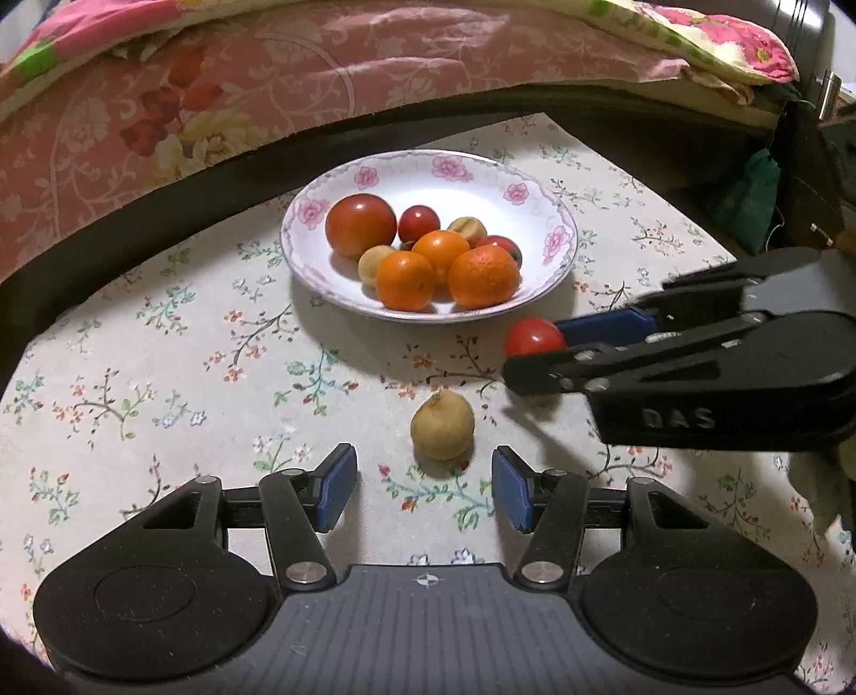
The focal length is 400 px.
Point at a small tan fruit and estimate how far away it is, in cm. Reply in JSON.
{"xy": [442, 424], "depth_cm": 16.2}
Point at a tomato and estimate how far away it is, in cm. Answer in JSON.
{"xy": [535, 336], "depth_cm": 17.6}
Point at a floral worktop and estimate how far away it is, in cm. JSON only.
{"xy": [160, 374], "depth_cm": 19.6}
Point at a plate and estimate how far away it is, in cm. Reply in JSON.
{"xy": [556, 251], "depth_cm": 22.6}
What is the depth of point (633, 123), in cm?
43.8
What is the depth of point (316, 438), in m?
0.179
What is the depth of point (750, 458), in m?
0.169
